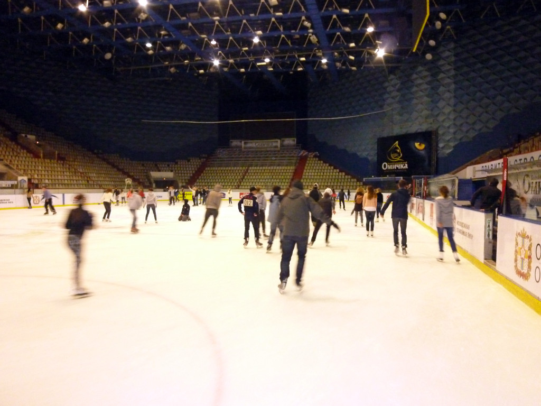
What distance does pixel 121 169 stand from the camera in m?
30.0

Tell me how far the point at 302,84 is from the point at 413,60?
10.1 m

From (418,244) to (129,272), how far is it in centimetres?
662

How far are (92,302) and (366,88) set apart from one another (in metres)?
26.9

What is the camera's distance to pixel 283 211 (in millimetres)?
4777

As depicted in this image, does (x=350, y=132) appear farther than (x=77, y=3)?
Yes

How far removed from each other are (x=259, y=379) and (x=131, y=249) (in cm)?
629

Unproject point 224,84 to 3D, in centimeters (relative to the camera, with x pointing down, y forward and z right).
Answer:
(-1031, 3388, -397)

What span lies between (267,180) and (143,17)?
15.8 metres

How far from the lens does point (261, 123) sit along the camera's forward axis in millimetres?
34938

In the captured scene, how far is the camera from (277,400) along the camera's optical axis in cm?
235

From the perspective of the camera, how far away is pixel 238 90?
1358 inches

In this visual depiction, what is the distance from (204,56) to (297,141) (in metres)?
12.0

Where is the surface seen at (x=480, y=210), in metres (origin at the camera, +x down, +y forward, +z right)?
(0.13, 6.93, 3.73)

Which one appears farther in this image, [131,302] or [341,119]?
[341,119]

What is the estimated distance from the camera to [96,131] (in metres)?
29.7

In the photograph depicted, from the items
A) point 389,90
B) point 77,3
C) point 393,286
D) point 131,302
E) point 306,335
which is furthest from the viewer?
point 389,90

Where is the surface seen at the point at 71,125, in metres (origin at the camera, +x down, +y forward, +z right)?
(-5.73, 28.69, -14.64)

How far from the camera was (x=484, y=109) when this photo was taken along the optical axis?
71.8ft

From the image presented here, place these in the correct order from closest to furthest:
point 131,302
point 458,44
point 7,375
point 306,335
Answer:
point 7,375 → point 306,335 → point 131,302 → point 458,44

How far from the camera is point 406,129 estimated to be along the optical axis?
84.5ft

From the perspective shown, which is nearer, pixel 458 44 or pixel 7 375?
pixel 7 375

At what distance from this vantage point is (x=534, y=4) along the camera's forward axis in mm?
18859
